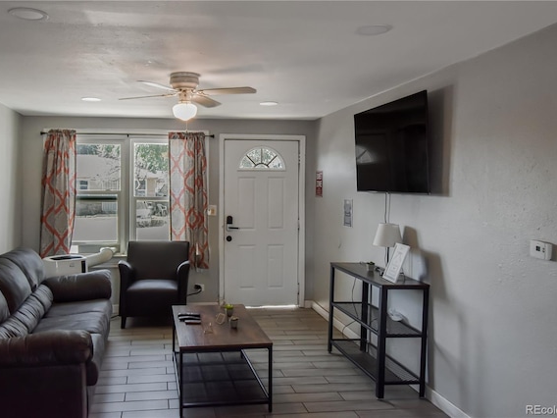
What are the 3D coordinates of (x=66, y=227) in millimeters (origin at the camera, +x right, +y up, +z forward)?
(-2468, -211, 5970)

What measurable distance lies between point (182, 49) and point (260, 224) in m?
3.65

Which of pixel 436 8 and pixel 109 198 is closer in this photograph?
pixel 436 8

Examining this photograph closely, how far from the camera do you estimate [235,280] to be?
6489mm

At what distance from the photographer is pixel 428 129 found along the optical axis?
358 centimetres

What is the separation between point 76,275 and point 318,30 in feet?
11.9

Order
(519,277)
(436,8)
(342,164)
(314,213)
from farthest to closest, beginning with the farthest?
(314,213) > (342,164) > (519,277) > (436,8)

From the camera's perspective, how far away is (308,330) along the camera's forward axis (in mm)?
5588

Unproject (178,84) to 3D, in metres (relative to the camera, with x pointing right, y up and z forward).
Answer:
(-0.73, 0.92, 3.79)

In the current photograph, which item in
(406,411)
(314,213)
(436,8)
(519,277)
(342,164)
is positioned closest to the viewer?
(436,8)

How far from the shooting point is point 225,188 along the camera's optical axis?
253 inches

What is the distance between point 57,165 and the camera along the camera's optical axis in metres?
5.93

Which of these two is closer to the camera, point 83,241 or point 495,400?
point 495,400

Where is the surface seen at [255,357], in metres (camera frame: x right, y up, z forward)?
(-0.21, -1.34, 4.63)

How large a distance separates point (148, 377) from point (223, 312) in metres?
0.78

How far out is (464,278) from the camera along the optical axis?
11.0 ft

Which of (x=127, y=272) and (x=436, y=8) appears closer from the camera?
(x=436, y=8)

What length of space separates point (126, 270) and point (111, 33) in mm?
3355

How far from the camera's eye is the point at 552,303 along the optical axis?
8.47 ft

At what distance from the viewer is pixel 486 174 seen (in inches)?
123

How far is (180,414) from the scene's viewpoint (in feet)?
11.2

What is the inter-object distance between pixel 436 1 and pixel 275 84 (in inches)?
80.7

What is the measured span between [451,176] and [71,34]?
2.52 metres
